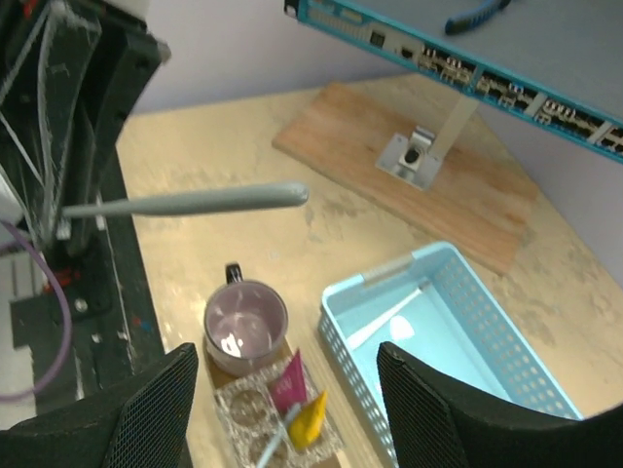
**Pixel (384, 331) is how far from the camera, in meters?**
0.583 meters

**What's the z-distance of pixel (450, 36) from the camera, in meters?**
0.444 meters

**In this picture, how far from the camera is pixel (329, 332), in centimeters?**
52.9 centimeters

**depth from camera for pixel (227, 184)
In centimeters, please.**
68.1 centimeters

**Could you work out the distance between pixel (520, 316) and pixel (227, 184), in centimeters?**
49.3 centimeters

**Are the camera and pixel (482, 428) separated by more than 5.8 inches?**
nope

